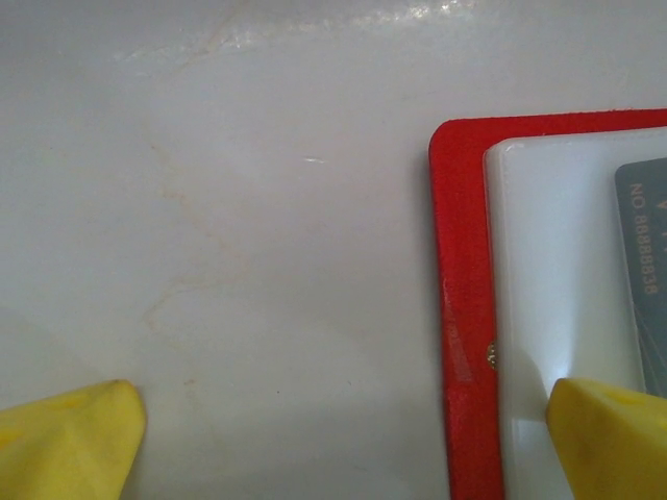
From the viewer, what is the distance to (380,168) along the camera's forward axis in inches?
3.84

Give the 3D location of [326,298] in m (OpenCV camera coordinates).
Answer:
(-0.002, 0.012, 0.097)

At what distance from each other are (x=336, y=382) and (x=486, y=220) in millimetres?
52

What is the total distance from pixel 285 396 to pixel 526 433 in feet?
0.194

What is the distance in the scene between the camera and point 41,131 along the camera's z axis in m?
0.094

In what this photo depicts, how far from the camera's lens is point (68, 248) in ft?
0.308

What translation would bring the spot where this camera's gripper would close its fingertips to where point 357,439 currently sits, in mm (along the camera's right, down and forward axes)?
(4, 10, 3)

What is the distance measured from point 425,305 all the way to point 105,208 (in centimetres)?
7.8

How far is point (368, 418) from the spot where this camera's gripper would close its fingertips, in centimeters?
0.9

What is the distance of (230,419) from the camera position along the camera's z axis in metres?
0.095

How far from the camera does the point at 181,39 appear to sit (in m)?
0.096

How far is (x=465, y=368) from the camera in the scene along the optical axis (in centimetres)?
9.6

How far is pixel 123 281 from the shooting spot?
9.5 centimetres

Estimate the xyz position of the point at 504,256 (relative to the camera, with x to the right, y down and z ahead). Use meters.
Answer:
(0.041, 0.002, 0.097)

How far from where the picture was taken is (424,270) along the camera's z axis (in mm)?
98

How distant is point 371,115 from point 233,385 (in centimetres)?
7.2

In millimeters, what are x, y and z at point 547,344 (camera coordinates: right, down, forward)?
(50, 22, 96)

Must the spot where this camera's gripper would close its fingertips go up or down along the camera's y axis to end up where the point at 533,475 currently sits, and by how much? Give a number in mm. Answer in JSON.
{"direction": "down", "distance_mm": 20}

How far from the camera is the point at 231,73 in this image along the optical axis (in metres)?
0.096

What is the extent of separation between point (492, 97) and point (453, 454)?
86 millimetres

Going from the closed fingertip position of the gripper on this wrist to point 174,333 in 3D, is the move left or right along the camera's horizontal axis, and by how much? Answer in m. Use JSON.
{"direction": "left", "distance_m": 0.039}

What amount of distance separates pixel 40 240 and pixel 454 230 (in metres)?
0.096
